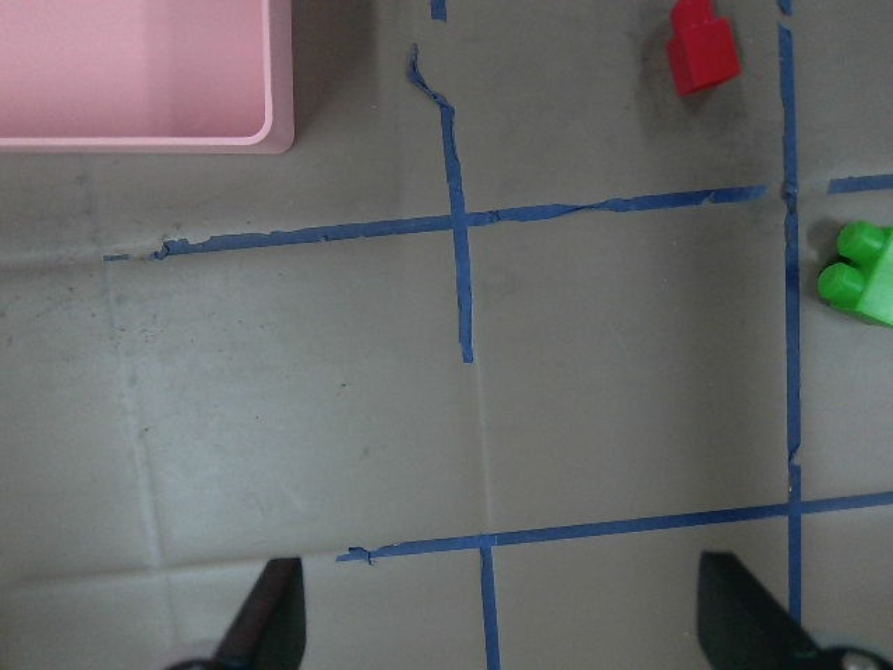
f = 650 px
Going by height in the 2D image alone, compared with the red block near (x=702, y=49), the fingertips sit lower.
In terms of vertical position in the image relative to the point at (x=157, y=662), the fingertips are further up.
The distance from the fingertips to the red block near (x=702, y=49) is 15.1 inches.
